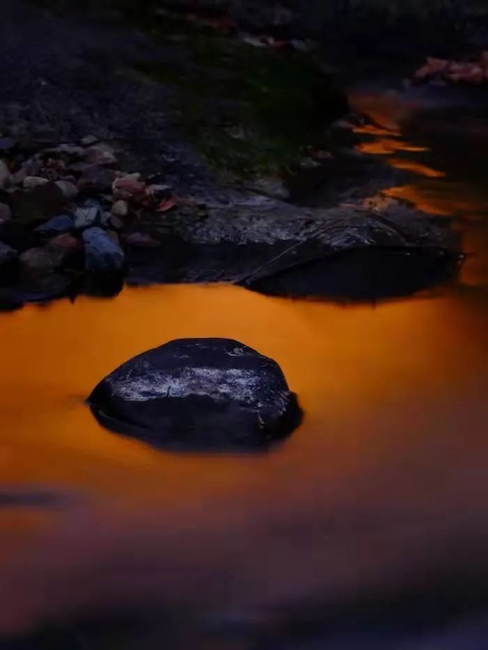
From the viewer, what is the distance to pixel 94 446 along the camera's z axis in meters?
2.31

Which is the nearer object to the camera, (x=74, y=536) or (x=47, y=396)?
(x=74, y=536)

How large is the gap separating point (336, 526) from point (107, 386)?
73cm

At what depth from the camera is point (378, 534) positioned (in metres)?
2.05

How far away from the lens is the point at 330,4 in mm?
9898

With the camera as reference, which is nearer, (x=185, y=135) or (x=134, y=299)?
(x=134, y=299)

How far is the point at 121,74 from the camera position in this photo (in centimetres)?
523

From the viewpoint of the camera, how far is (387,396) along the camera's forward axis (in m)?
2.63

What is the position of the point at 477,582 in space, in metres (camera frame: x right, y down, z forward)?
(0.47, 0.52, 1.89)

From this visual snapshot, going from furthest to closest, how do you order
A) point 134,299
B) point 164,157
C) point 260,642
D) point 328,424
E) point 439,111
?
point 439,111, point 164,157, point 134,299, point 328,424, point 260,642

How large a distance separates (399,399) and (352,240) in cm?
111

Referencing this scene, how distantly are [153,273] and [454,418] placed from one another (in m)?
1.37

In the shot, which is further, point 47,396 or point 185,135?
point 185,135

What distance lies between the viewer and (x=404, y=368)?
9.21ft

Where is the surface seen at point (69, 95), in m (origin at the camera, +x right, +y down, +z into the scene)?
(-0.91, -1.20, 4.88)

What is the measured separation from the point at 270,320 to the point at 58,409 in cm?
87

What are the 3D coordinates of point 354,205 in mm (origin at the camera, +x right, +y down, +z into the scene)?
(504, -544, 4246)

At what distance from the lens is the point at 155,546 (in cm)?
197

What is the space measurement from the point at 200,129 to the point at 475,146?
180 cm

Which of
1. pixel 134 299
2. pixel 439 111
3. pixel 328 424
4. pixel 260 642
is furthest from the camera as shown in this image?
pixel 439 111

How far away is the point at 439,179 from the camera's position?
4.77 meters

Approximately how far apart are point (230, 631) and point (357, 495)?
0.56m

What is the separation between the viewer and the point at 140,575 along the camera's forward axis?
1890mm
